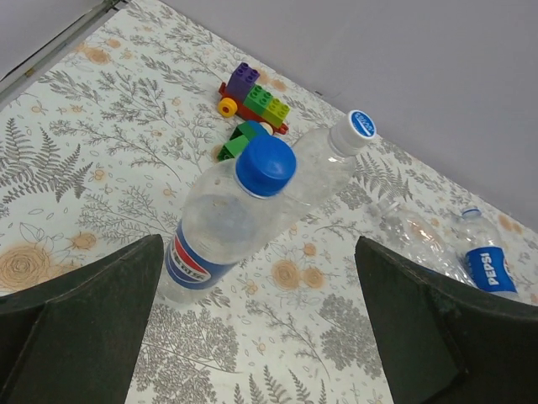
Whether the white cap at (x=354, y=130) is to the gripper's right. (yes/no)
yes
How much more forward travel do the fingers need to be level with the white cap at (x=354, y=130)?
5.2 inches
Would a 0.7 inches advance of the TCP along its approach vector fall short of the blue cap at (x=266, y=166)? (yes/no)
yes
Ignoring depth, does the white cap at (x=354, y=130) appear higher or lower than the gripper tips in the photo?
higher
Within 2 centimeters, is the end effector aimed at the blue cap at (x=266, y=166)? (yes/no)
yes
